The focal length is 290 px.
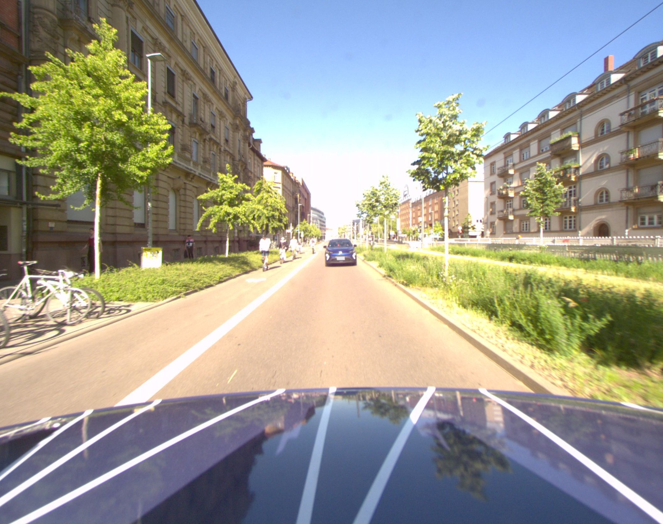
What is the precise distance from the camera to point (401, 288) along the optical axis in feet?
29.9

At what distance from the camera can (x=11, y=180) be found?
9762mm

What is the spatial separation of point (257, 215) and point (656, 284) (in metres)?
24.4

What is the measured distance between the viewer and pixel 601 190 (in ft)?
87.6

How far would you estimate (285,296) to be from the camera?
8.76 meters

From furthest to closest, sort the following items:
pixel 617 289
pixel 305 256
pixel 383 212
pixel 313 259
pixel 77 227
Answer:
pixel 305 256
pixel 313 259
pixel 383 212
pixel 77 227
pixel 617 289

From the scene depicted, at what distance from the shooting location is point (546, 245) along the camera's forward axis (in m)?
18.1

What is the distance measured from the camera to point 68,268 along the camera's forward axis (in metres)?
11.9

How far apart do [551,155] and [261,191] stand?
108ft

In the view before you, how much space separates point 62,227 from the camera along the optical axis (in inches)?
461

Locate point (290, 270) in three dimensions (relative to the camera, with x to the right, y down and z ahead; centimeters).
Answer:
(-233, 42, 1640)

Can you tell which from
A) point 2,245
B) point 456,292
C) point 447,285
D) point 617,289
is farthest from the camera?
point 2,245

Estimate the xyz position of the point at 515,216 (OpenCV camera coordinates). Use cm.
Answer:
(2533, -632, 3984)

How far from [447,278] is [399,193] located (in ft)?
36.4

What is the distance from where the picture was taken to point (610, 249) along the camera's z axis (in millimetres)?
14461

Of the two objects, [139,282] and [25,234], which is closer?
[139,282]

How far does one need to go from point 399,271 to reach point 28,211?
13256 millimetres

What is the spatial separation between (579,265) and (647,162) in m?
16.7

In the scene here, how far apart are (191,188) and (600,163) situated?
1435 inches

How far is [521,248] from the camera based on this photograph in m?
21.4

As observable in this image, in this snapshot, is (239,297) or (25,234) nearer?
(239,297)

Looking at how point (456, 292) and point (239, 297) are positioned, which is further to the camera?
point (239, 297)

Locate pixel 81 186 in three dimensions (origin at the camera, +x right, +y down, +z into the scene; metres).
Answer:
(-7.06, -2.14, 8.14)
